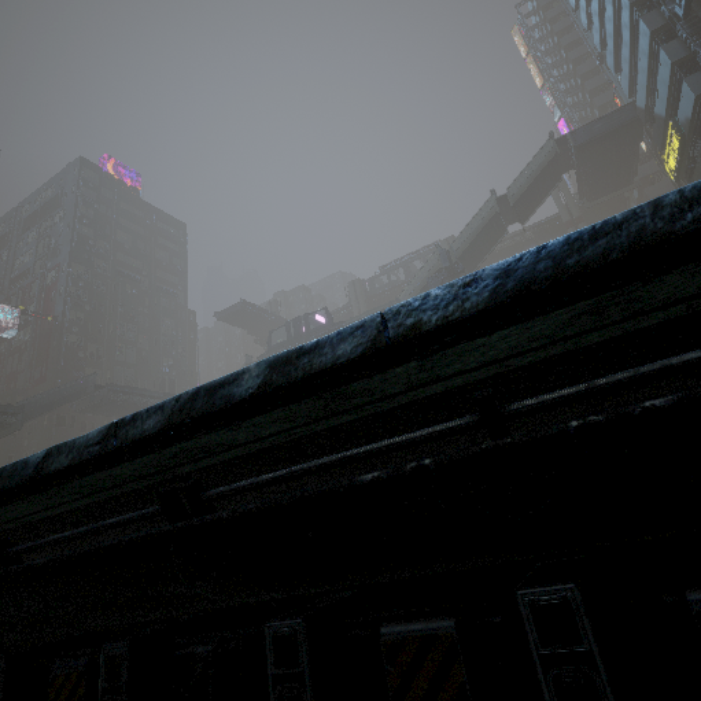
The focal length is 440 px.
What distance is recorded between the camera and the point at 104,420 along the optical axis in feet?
170

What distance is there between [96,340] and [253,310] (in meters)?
19.0

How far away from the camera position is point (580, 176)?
41850mm

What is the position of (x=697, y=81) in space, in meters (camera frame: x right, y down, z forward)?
(20.42, -15.81, 23.35)

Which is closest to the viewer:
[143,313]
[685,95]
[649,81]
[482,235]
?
[685,95]

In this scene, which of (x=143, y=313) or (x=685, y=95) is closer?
(x=685, y=95)

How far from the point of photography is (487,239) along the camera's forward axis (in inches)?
1640

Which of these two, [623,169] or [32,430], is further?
[32,430]

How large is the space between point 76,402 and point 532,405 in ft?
164

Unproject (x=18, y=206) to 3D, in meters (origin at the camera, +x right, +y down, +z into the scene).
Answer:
(-46.25, -20.51, 63.76)

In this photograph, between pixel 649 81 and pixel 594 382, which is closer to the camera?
pixel 594 382

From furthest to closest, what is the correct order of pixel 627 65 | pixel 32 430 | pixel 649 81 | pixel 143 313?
1. pixel 143 313
2. pixel 32 430
3. pixel 627 65
4. pixel 649 81

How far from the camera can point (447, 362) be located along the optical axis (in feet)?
6.22

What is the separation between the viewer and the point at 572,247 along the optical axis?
1075 millimetres

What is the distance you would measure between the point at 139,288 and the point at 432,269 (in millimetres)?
40601

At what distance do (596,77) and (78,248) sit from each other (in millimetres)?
68367

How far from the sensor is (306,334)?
47358 millimetres

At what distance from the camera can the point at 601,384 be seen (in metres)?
1.76

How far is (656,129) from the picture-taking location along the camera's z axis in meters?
30.8

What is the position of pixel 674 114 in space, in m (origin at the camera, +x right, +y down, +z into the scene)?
(22.32, -16.26, 27.62)

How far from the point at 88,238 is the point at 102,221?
5.53 meters

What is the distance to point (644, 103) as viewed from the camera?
1222 inches

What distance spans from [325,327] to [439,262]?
13.7m
